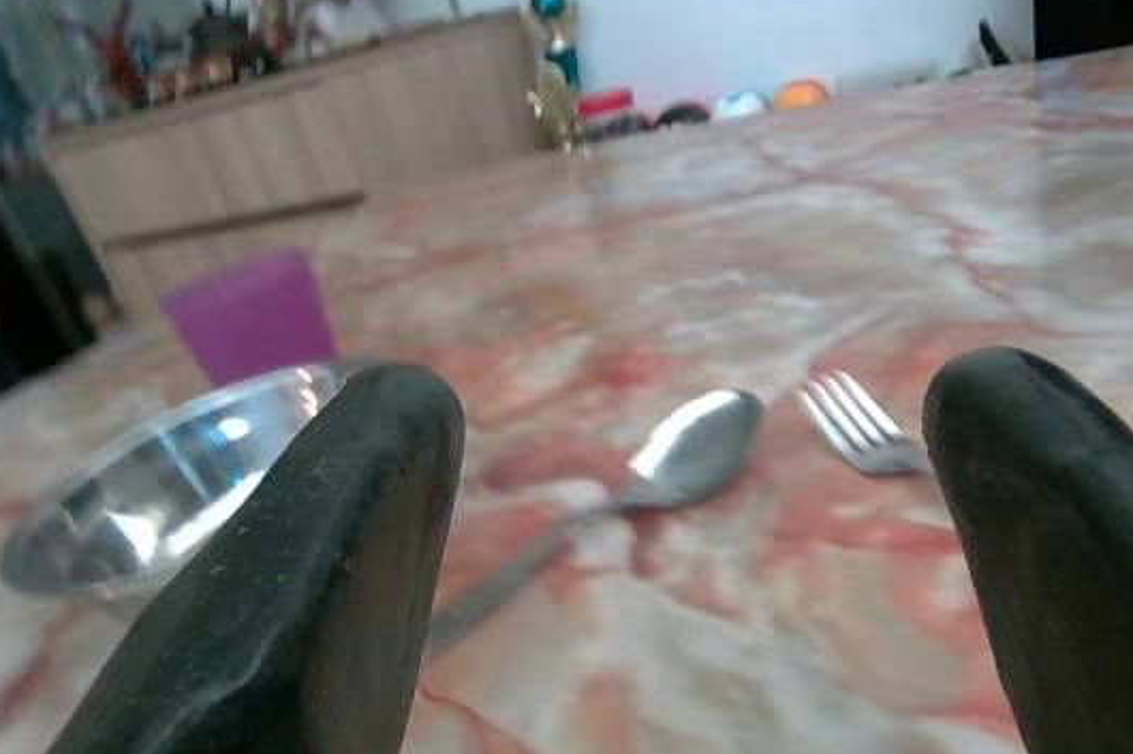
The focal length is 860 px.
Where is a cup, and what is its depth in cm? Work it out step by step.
Position in the image: (249, 321)
Edges: (183, 343), (322, 299)
Span in the image = sqrt((322 - 183)^2 + (343 - 299)^2) = 146 px
Actual span: about 6.5 cm
Distance from the camera = focal length * actual span / span in the image = 860 * 6.5 / 146 = 38.3 cm
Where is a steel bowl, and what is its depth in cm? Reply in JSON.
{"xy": [116, 530], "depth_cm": 30.6}
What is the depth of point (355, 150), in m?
1.13
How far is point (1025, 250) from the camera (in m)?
0.41
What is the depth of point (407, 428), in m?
0.09
